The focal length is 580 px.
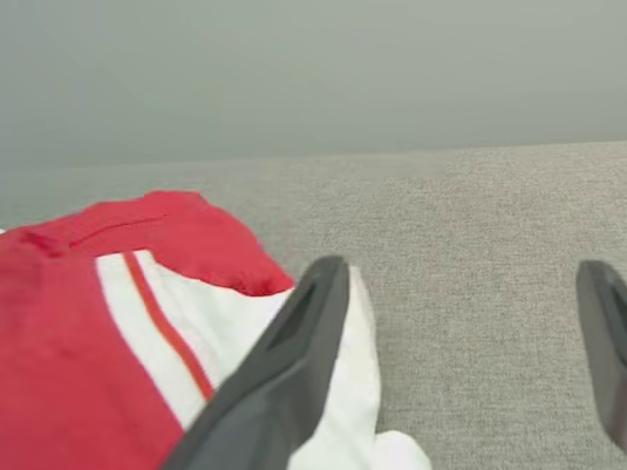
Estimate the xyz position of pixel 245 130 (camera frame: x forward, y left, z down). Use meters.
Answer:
(0.676, 0.073, -0.117)

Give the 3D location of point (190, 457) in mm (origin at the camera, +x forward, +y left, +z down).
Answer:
(72, 14, 26)

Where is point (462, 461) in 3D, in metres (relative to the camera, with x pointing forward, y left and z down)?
(0.187, -0.049, 0.075)

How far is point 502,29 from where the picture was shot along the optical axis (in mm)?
523

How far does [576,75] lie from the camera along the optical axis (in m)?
0.527

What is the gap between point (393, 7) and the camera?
54.3cm

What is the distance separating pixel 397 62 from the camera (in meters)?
0.574

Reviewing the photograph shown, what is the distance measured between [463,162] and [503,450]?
0.226m

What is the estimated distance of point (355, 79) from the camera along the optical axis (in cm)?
59.9

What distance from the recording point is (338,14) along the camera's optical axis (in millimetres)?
564

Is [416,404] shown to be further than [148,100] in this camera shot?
No

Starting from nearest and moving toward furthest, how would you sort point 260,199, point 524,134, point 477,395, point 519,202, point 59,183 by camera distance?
point 477,395, point 519,202, point 260,199, point 59,183, point 524,134

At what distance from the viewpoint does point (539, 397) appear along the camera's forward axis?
0.199 meters

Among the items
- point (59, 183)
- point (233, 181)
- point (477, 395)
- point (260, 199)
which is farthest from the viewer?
point (59, 183)

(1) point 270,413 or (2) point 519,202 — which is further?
(2) point 519,202

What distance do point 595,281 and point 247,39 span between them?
56.7cm

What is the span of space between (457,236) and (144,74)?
48.7 centimetres

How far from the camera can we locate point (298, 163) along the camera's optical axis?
1.362ft

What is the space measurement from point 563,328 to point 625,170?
157mm

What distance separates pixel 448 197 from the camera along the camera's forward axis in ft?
1.077

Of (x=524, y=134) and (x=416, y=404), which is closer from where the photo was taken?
(x=416, y=404)

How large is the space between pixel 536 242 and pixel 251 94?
1.441ft

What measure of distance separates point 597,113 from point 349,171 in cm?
31.4
